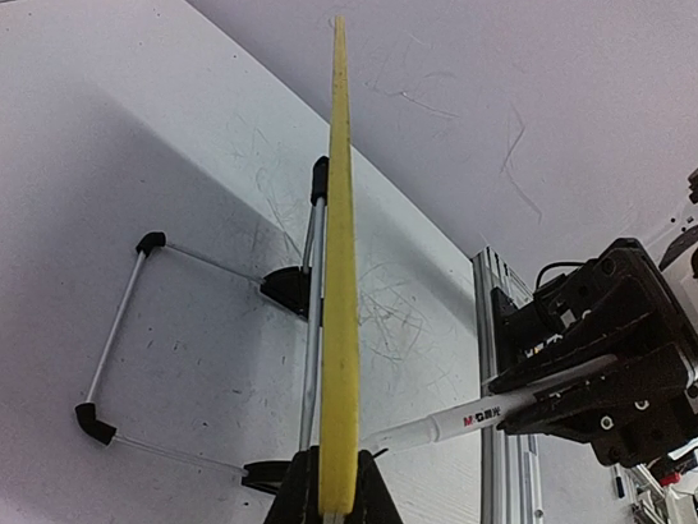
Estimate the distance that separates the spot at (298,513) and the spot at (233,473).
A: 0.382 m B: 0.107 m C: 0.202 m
C

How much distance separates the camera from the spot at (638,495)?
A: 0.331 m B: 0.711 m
B

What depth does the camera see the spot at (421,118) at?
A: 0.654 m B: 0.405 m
A

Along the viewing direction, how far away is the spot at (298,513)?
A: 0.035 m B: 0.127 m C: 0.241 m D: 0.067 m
D

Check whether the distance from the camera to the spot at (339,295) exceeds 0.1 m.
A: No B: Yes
A

